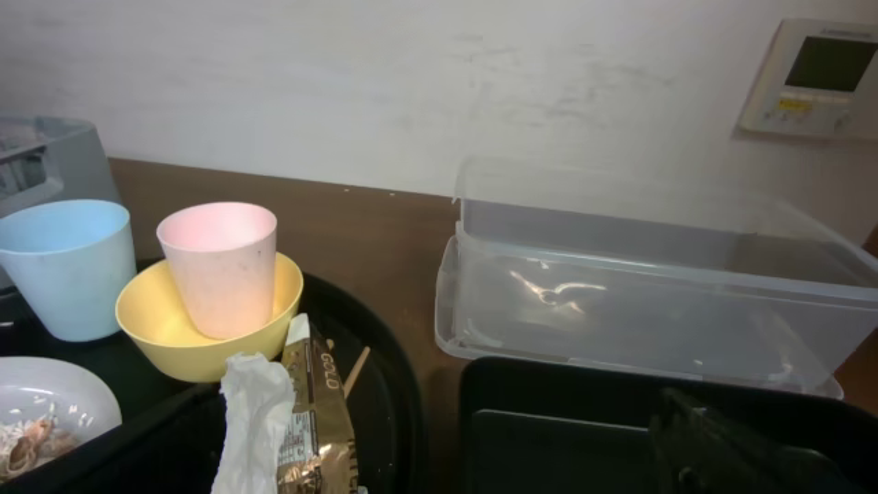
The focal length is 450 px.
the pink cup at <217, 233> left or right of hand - left
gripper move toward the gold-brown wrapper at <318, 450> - 5.9 cm left, 11.5 cm down and 8.8 cm forward
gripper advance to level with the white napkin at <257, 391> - 9.7 cm
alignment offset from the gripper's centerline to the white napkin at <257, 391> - 8.8 cm left and 8.6 cm down
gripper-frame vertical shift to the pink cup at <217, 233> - 5.9 cm down
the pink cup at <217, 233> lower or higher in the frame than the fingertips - higher
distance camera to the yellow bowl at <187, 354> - 26.4 cm
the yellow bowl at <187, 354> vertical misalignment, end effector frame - 9.8 cm down
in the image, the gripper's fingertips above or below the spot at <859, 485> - above
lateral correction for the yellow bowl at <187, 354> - left
